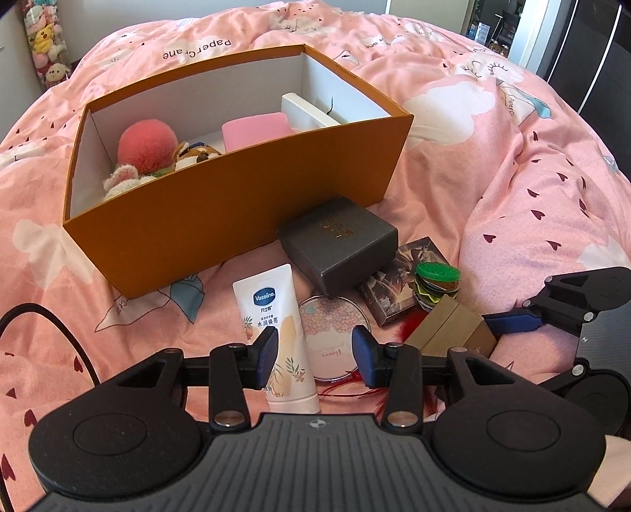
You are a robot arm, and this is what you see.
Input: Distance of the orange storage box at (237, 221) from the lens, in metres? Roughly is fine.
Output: 0.24 m
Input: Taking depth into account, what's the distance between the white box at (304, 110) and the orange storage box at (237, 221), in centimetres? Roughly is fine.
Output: 17 cm
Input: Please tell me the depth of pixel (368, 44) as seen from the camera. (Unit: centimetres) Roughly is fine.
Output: 65 cm
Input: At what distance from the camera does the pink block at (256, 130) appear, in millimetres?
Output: 282 mm
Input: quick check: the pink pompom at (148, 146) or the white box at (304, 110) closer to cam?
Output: the pink pompom
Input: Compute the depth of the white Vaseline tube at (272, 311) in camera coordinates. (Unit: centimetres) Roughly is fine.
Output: 22 cm
